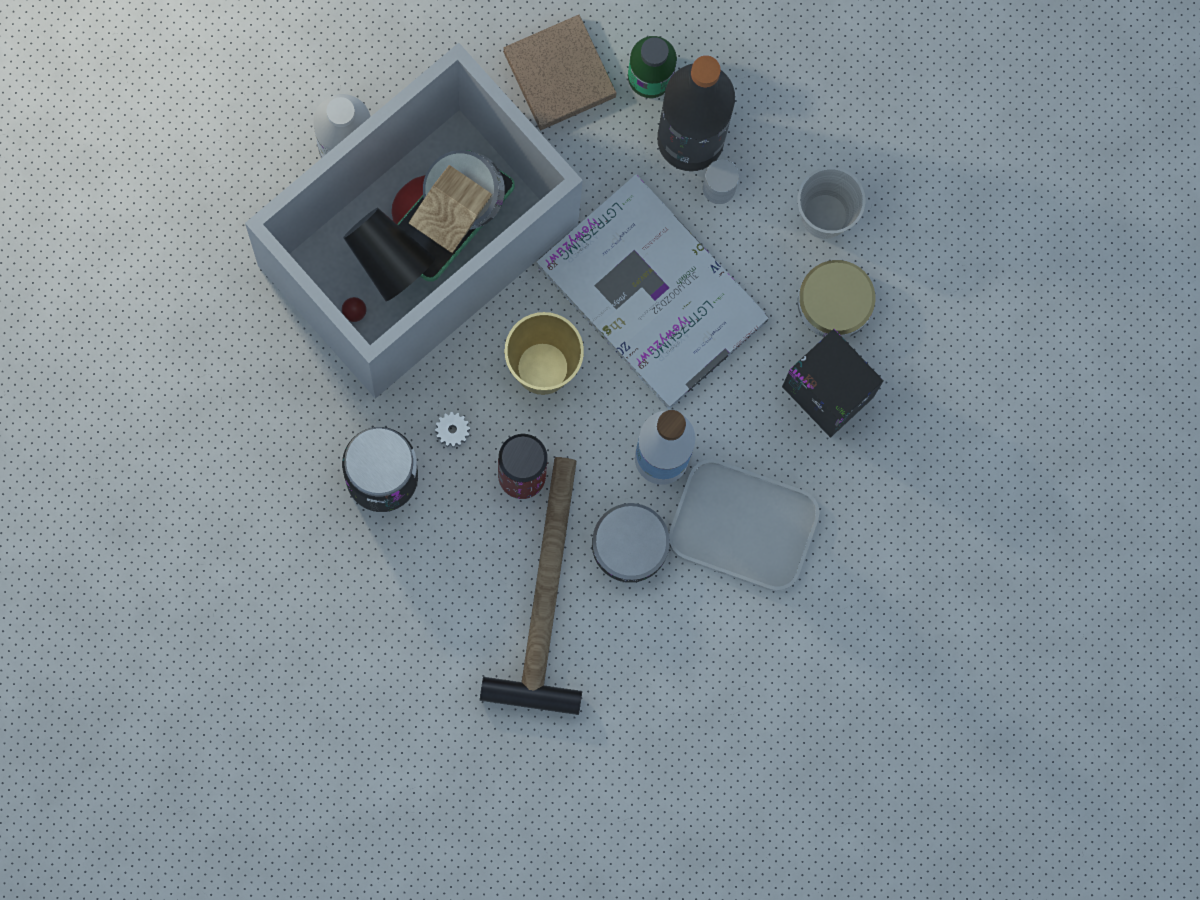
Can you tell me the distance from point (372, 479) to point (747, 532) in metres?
0.429

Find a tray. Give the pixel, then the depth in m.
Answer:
[744,525], 4.075 m

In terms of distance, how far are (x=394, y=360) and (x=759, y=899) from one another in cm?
70.9

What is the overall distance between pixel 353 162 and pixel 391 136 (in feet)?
0.193

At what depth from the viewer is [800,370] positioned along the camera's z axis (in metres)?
3.993

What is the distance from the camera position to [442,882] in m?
4.006

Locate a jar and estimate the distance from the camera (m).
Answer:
[380,469], 3.957 m

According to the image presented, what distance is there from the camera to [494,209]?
156.94 inches

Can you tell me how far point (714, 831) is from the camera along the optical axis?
4024 millimetres

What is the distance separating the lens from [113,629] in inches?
159.02

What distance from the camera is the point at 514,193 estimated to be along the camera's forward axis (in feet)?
13.537

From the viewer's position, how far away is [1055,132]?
4.158m

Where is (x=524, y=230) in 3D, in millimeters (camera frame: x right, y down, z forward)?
(-80, -233, 3900)

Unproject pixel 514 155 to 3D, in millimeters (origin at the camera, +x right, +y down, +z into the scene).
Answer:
(-94, -325, 4057)

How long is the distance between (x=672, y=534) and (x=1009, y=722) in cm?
42.5

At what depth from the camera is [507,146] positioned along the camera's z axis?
4.053m
